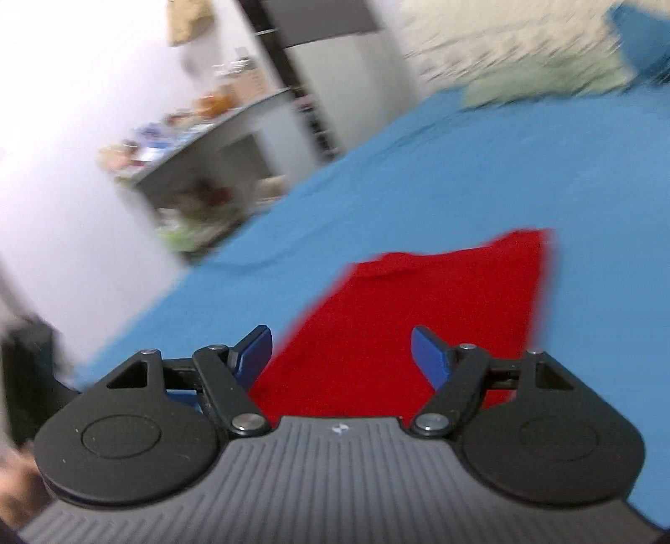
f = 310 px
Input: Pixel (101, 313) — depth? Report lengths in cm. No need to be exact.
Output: 106 cm
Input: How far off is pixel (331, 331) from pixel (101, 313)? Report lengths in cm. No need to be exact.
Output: 128 cm
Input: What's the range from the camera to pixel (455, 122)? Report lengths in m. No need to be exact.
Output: 0.86 m
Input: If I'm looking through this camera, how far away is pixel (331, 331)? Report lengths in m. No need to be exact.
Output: 0.31 m
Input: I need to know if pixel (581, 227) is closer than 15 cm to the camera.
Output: No
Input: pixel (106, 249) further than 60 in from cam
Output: No
